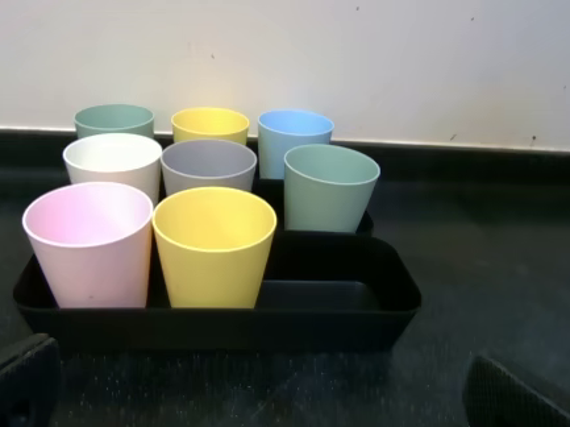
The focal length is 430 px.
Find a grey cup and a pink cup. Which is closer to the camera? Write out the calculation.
Grey cup: pixel (202, 162), depth ≈ 36.9 cm
Pink cup: pixel (87, 219), depth ≈ 28.0 cm
Depths: 28.0 < 36.9
Closer: pink cup
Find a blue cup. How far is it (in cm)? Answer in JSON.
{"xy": [304, 124], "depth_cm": 45.6}
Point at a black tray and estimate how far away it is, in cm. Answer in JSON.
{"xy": [338, 295], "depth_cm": 33.9}
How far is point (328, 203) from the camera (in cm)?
33.0
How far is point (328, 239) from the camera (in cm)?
33.0
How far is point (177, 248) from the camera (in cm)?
23.4
